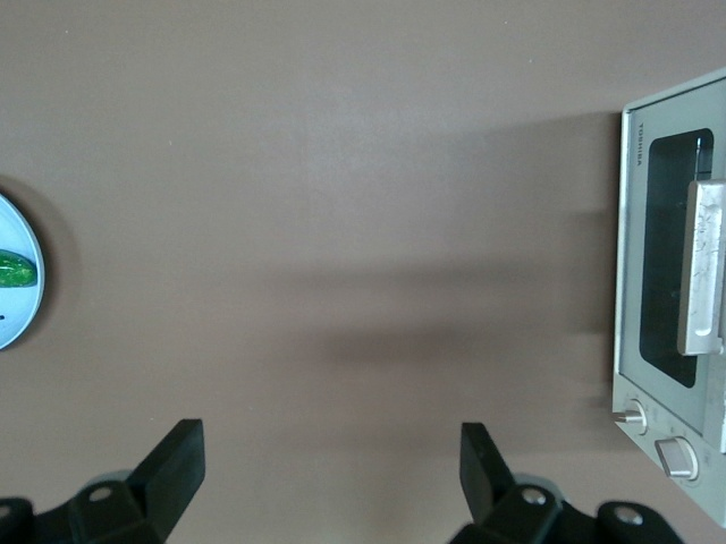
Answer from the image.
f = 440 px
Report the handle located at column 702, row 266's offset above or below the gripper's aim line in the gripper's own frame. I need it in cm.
Shift 3.5 cm up.
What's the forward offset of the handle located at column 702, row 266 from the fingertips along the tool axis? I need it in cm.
17.7 cm from the fingertips.
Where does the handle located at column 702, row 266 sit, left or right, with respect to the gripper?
Easy: right.
